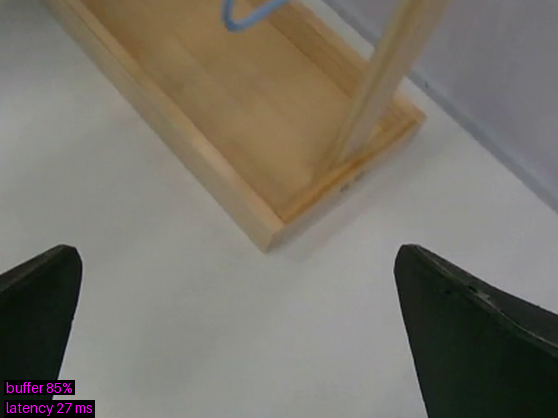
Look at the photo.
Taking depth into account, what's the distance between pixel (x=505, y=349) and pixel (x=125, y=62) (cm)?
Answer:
53.7 centimeters
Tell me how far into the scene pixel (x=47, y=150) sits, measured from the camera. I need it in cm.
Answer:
54.6 centimeters
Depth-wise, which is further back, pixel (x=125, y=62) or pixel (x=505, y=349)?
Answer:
Pixel (x=125, y=62)
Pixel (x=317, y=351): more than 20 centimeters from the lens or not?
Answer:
Yes
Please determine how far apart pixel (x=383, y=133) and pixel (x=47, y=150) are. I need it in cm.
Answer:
35.8 centimeters
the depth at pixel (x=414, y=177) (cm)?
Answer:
63.3 centimeters
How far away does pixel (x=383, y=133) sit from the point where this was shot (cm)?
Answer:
58.9 centimeters
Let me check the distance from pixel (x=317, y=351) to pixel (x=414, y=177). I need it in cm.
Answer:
24.1 centimeters
